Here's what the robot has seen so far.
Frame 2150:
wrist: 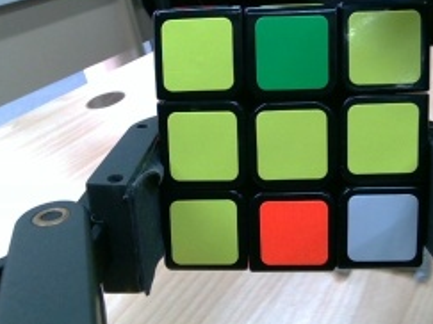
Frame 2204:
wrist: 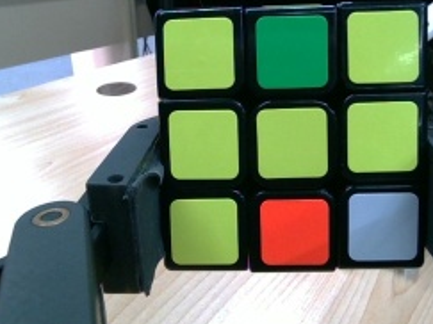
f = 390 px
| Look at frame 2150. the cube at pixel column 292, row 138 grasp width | 5.9 cm. |
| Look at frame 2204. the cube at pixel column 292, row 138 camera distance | 8.6 cm. |
